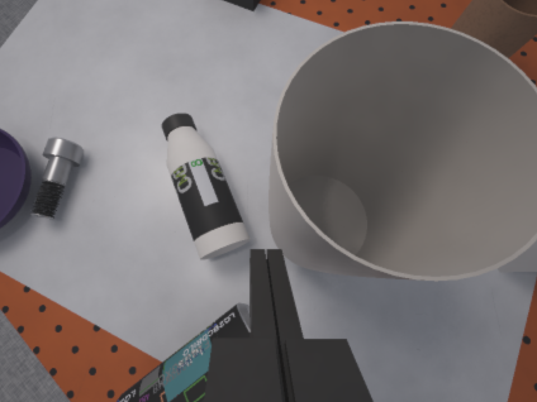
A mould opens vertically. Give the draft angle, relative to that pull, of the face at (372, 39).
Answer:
about 0 deg
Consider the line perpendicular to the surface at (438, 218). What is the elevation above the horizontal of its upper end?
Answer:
about 1 deg
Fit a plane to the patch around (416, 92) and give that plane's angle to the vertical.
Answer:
about 1 deg
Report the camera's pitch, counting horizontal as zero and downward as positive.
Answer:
about 76 deg
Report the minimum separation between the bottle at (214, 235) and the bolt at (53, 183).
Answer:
about 8.1 centimetres
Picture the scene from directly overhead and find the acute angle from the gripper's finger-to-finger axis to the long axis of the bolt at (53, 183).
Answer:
about 81 deg
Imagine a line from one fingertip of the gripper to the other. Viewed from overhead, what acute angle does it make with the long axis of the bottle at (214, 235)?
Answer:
about 68 deg
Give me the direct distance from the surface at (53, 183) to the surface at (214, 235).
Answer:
about 16.2 centimetres
